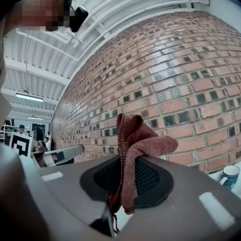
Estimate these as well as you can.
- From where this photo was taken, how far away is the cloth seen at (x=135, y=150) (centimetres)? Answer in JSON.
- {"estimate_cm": 9.3}
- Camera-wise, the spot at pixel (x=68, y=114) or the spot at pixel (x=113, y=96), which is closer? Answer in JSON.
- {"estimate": "spot at pixel (x=113, y=96)"}
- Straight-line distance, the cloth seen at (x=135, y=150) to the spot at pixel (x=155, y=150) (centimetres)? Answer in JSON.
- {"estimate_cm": 2.9}
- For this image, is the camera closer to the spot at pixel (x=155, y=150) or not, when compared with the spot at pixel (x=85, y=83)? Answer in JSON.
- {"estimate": true}
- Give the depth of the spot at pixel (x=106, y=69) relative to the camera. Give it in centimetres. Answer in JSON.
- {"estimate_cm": 59.2}
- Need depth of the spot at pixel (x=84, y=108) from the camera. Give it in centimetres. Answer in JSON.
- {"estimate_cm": 75.3}
